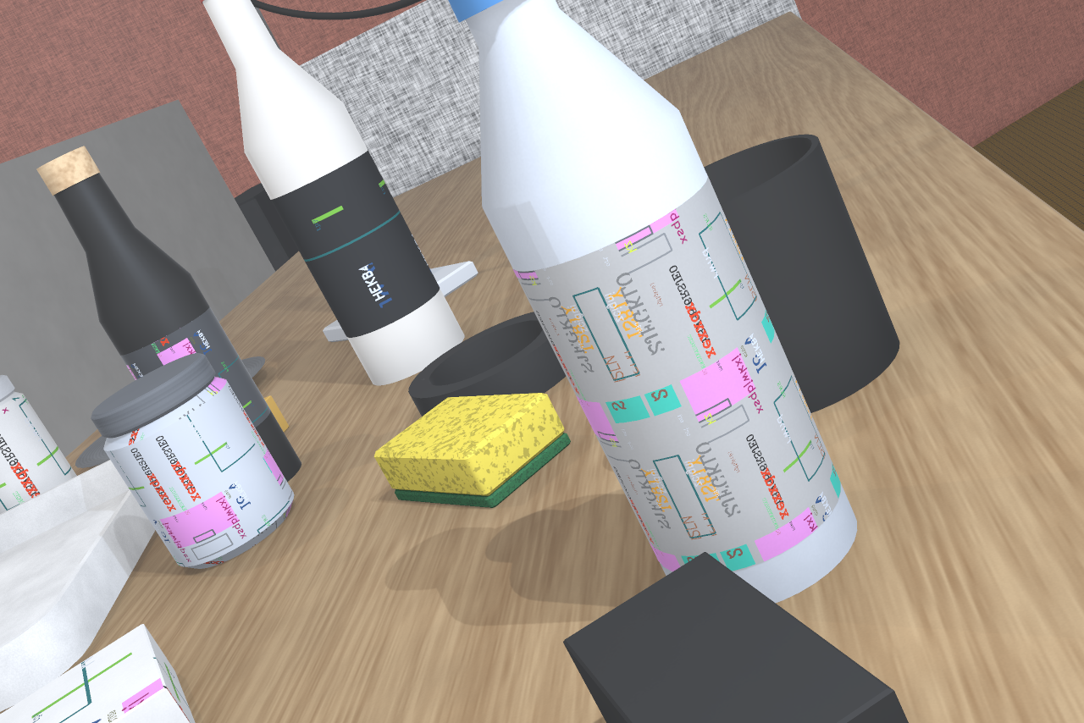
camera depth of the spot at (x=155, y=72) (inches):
108.0
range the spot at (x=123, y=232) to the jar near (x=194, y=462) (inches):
6.2
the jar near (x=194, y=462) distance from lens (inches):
24.0
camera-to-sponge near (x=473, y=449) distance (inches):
20.6
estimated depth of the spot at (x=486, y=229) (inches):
48.0
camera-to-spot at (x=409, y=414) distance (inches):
28.6
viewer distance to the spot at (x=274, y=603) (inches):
21.5
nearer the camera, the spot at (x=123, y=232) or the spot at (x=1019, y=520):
spot at (x=1019, y=520)
